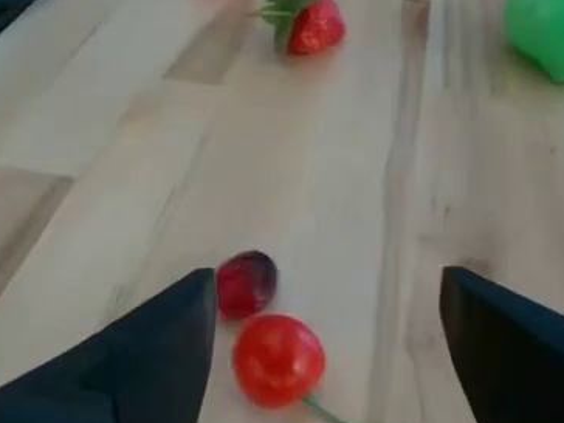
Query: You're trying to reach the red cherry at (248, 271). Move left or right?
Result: left
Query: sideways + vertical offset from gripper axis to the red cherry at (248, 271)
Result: 2.3 centimeters to the left, 2.0 centimeters down
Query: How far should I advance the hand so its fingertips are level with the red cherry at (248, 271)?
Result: around 4.6 centimeters
